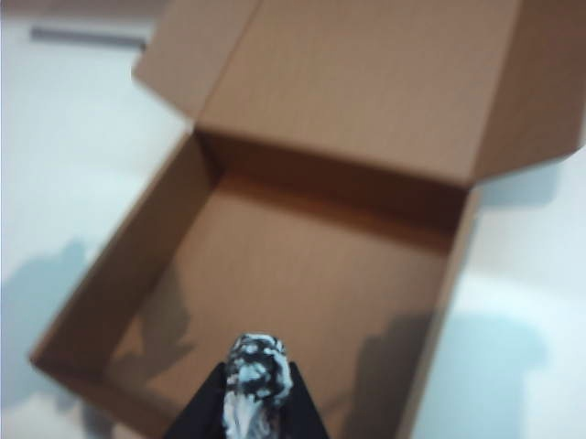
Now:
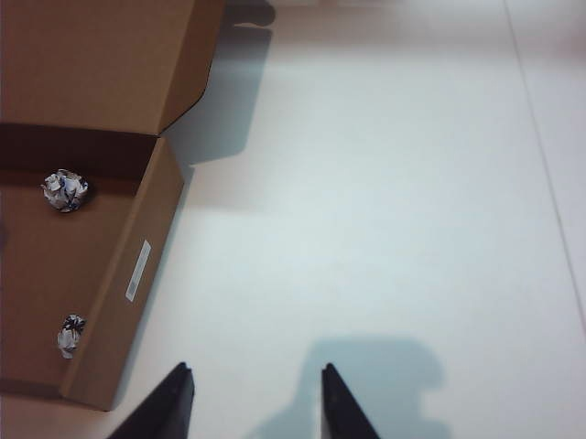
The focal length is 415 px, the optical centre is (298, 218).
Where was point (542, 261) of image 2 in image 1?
out of view
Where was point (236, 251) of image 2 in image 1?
[544, 349]
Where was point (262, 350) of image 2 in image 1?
out of view
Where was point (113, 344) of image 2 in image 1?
out of view
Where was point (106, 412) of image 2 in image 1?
out of view
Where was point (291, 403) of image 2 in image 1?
out of view
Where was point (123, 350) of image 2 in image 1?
out of view
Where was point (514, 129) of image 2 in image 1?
out of view
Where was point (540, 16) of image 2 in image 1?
out of view
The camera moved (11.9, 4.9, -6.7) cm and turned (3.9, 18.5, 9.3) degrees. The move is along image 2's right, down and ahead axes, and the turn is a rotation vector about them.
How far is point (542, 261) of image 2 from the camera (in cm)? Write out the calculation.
Match in image 1: out of view, so can't triangulate
Estimated depth: about 31.7 cm
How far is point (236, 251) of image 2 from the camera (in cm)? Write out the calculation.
Match in image 1: (544, 349)
Lens distortion: small
Without the rotation = (544, 349) rotated by (-3.9, -18.5, -9.3) degrees = (408, 335)
Disparity in x = 408 - 236 = 172 px
Pixels from centre = 408 - 298 = 110 px
Depth = (focal length * move right - pixels from centre * move ahead) / disparity = (415 * 11.9 - 110 * (-6.7)) / 172 = (4938.5 - (-737)) / 172 = 5675.5 / 172 = 33.0 cm
